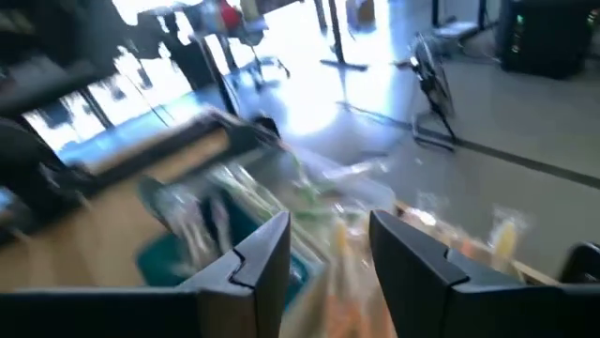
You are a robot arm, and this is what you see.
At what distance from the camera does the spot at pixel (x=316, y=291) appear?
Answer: About 25.2 cm.
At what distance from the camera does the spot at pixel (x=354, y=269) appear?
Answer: About 24.7 cm.
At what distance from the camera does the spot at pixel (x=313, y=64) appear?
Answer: About 356.4 cm.
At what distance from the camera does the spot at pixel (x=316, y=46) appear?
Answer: About 398.6 cm.
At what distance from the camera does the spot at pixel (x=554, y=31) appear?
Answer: About 206.0 cm.
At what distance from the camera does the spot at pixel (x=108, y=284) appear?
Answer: About 40.5 cm.
